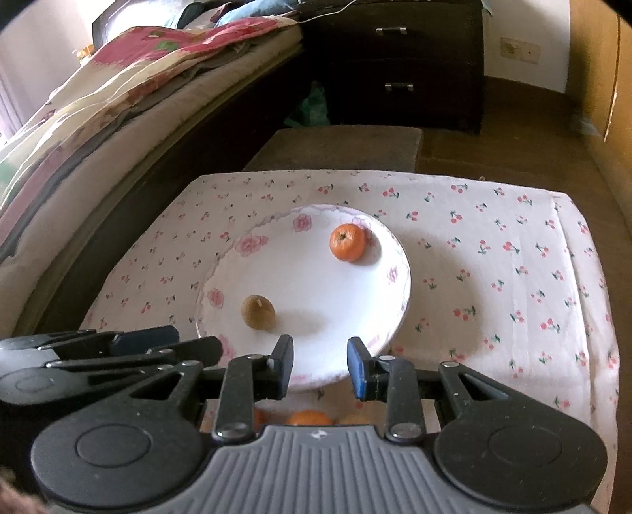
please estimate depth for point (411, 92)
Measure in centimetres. 79.2 cm.
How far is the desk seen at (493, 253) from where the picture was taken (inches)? 9.7 in.
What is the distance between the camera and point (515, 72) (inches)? 32.1 in.
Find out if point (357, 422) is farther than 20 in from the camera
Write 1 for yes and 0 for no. 0
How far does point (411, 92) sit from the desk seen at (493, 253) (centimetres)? 79.9 cm.
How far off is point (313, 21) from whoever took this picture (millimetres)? 680 mm.
